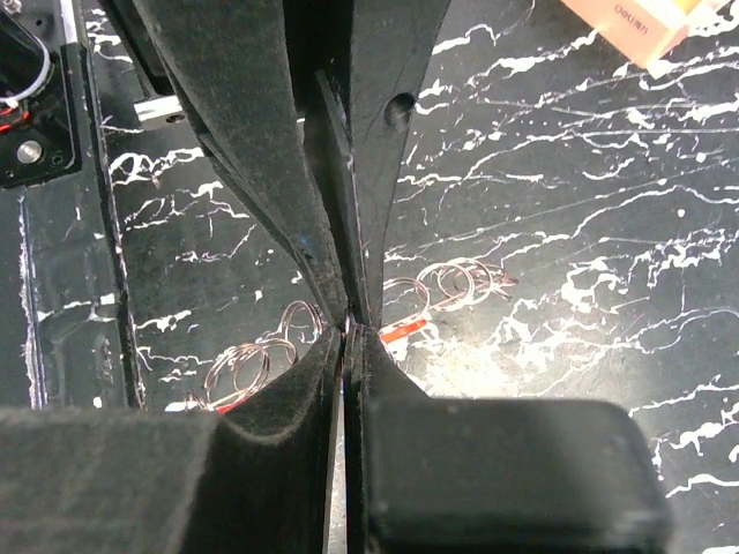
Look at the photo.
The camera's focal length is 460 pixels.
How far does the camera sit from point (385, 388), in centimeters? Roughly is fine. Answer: 9 cm
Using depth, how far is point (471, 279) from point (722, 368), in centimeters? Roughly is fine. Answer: 18 cm
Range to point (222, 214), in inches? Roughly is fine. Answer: 14 in
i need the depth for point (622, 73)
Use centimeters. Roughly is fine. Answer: 36 cm
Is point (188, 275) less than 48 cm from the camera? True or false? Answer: true
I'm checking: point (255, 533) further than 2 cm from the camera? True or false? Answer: true
